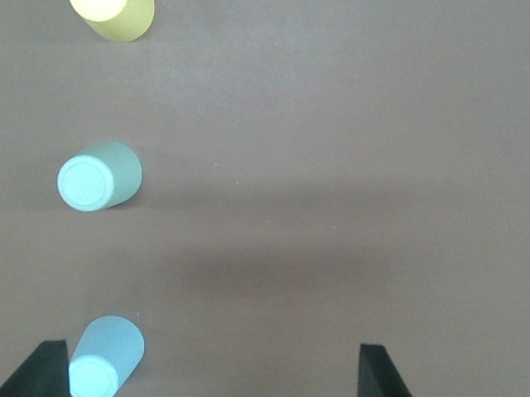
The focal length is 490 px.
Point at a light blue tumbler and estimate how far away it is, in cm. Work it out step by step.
Pixel: (108, 353)
Opposite edges: (78, 344), (127, 376)
Apparent span = √((127 − 78)² + (376 − 344)²) = 59 px
Actual span ≈ 6.4 cm
Distance = focal length × actual span ÷ apparent span = 490 × 6.4 ÷ 59 = 53.2 cm
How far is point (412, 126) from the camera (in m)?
0.557
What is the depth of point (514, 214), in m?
0.571
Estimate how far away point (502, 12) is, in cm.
53.8
